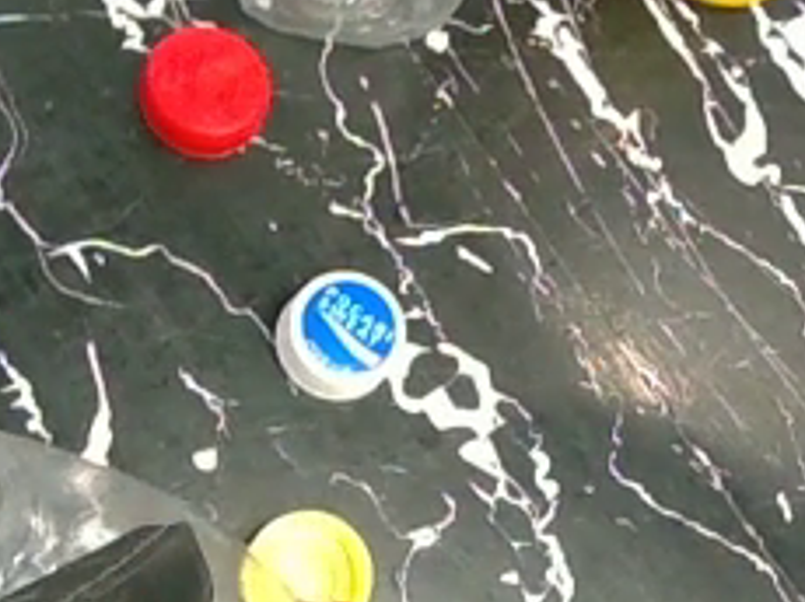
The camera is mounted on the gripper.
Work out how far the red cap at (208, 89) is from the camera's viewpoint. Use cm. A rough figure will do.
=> 34
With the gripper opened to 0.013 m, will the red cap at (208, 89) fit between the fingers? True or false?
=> false
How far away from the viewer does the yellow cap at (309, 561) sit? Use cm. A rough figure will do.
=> 33
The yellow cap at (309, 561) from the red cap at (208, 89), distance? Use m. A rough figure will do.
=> 0.12
